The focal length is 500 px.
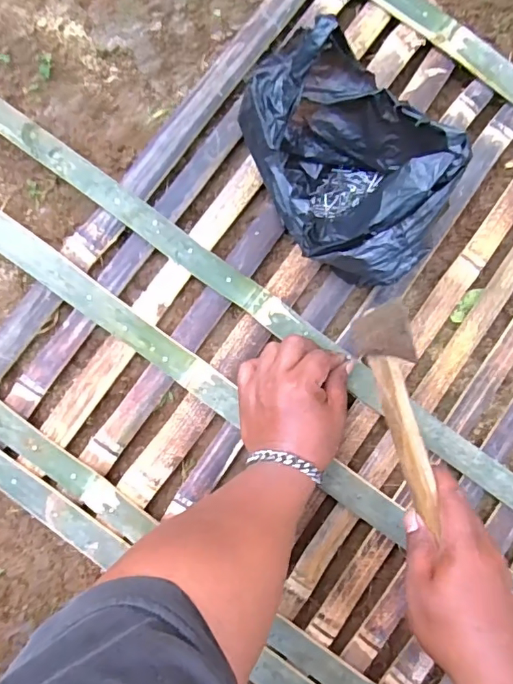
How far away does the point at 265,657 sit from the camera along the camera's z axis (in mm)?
447

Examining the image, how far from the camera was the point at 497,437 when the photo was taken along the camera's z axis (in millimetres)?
483

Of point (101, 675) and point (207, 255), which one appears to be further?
point (207, 255)

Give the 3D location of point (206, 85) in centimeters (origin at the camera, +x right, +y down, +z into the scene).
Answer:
(-5.0, -26.0, 53.8)

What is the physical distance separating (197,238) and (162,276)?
5.1 centimetres

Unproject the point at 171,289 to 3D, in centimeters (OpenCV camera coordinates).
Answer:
(-8.4, -5.1, 51.3)

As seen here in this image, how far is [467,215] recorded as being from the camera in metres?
0.53

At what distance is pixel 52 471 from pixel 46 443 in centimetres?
2.7

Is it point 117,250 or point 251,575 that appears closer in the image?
point 251,575

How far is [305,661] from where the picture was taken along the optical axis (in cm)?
44.7

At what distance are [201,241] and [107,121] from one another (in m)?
0.17

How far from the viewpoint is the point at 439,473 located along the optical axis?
378 mm

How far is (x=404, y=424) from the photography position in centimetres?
37.9

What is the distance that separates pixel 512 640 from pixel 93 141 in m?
0.58

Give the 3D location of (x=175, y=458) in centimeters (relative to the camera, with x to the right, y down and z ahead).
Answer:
(-7.8, 11.4, 48.5)

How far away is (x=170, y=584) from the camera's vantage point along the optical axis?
0.773 feet

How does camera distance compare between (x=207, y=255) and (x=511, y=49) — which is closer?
(x=207, y=255)

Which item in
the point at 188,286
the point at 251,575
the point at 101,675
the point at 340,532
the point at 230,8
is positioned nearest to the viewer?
the point at 101,675

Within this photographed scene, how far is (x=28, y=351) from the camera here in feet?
1.69

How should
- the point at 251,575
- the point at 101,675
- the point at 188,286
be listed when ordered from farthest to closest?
the point at 188,286
the point at 251,575
the point at 101,675

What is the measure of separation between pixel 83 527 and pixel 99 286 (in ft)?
0.75

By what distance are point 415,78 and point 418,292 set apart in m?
0.22

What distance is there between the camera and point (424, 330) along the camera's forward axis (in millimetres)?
502
